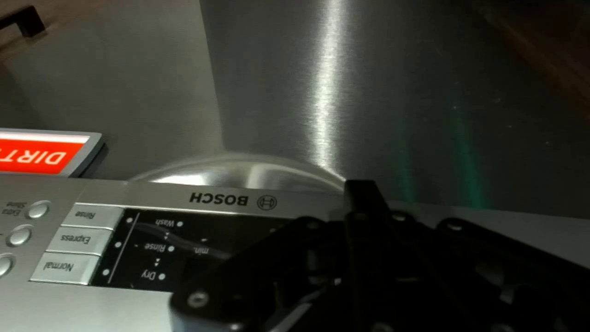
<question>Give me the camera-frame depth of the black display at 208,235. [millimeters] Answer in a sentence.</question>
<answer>The camera sees the black display at 208,235 at a depth of 180 millimeters.</answer>
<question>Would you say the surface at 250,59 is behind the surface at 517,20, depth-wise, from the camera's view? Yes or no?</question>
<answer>No</answer>
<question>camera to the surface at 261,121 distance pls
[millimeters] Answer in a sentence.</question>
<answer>The surface at 261,121 lies at roughly 289 millimeters from the camera.</answer>
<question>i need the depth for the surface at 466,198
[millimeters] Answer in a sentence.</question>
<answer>The surface at 466,198 sits 228 millimeters from the camera.</answer>
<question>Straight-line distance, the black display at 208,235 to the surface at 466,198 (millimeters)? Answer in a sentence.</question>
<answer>The vector from the black display at 208,235 to the surface at 466,198 has a length of 169 millimeters.</answer>
